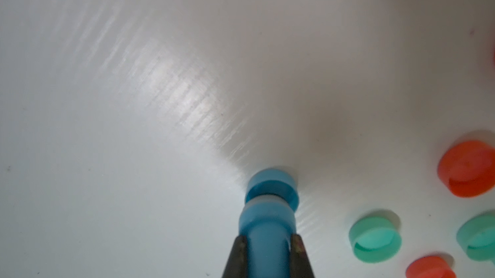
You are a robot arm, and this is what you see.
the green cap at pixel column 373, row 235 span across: 0.026 m
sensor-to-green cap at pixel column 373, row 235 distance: 0.125 m
